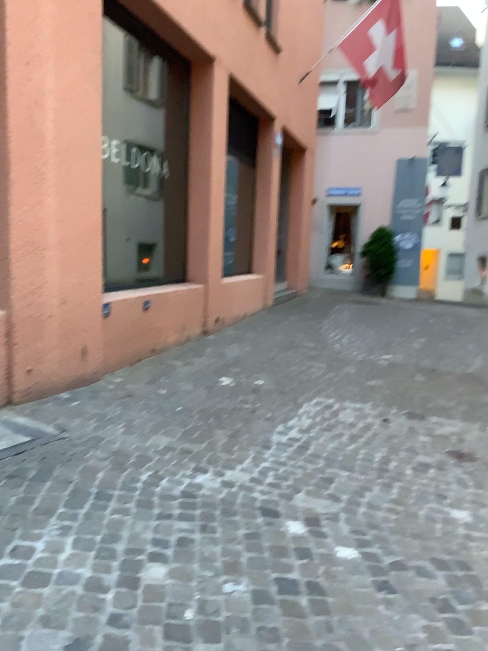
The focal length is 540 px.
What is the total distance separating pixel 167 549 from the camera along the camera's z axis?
2137 millimetres

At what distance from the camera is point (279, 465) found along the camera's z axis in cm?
308

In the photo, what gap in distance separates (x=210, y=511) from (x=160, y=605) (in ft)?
2.18

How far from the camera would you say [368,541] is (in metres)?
2.39

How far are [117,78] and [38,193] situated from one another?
4.16 ft

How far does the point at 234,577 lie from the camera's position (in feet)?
6.64

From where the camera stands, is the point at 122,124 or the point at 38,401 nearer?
the point at 38,401

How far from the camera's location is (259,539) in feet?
7.55

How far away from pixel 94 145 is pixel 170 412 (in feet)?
6.59

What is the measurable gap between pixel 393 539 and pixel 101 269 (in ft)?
9.37

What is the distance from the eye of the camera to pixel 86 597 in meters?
1.81

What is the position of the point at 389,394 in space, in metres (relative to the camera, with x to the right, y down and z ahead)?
(1.27, 0.66, 4.68)

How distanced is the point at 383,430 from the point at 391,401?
0.68m

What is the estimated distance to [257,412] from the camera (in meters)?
3.91

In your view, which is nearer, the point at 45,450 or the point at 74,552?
the point at 74,552

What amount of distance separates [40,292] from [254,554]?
7.75ft

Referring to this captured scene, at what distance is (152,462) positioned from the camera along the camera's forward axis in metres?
2.89

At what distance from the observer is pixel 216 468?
9.64 feet

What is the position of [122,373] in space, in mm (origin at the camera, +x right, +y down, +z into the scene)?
(-1000, 458, 4461)

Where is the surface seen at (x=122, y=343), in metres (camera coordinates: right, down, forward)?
(-1.04, 0.21, 4.65)

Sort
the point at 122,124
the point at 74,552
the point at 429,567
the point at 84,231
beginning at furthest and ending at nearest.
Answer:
the point at 122,124
the point at 84,231
the point at 429,567
the point at 74,552

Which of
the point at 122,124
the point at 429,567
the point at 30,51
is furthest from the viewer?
the point at 122,124
